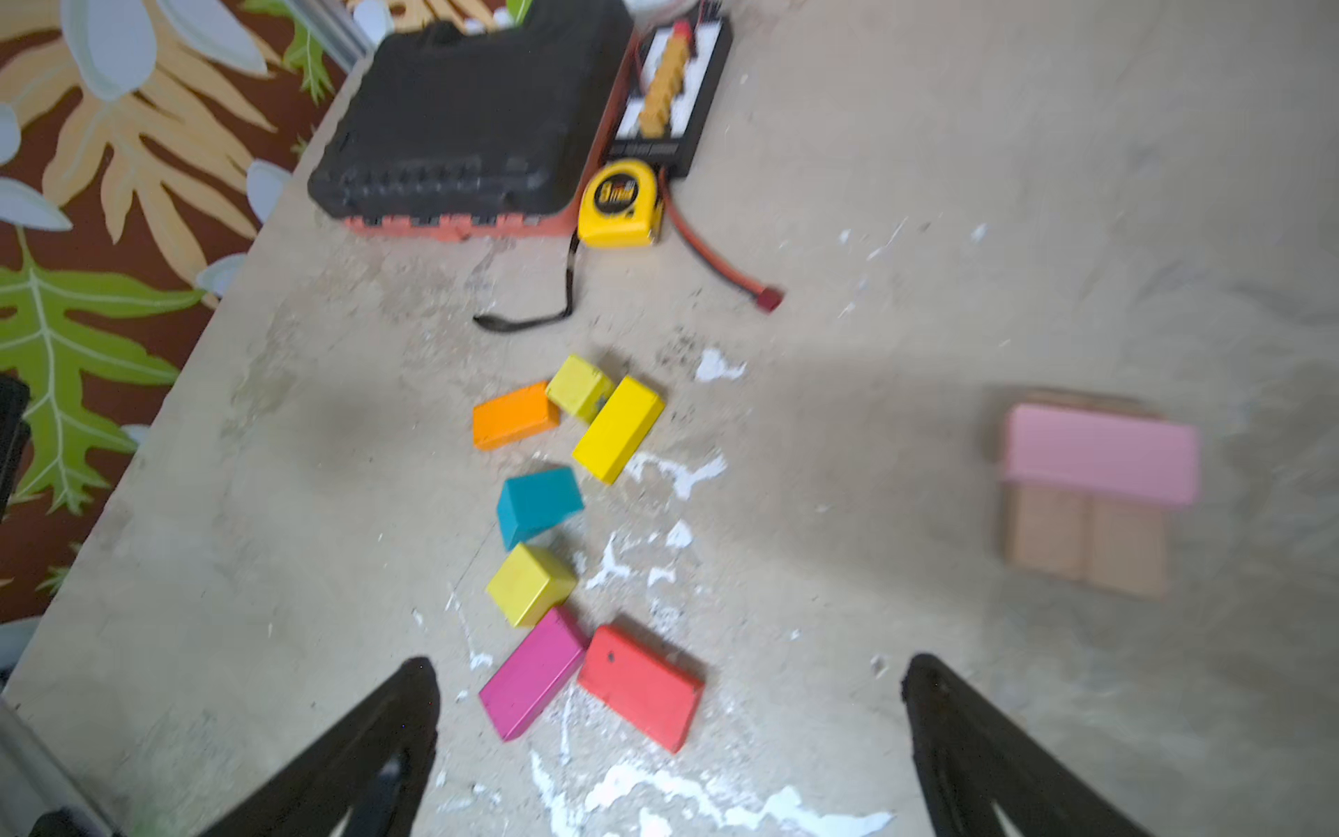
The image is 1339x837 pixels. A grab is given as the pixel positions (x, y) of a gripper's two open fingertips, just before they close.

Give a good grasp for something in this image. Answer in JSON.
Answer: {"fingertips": [[962, 478], [1195, 527]]}

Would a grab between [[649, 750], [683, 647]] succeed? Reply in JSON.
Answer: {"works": true}

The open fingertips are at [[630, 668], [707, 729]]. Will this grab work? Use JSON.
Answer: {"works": false, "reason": "finger_hits_object"}

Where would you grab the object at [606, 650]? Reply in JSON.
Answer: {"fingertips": [[621, 737], [665, 629]]}

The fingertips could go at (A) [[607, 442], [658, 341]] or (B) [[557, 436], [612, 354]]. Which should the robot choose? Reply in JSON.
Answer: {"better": "B", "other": "finger_hits_object"}

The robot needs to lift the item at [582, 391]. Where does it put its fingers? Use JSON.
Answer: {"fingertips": [[563, 470], [640, 365]]}

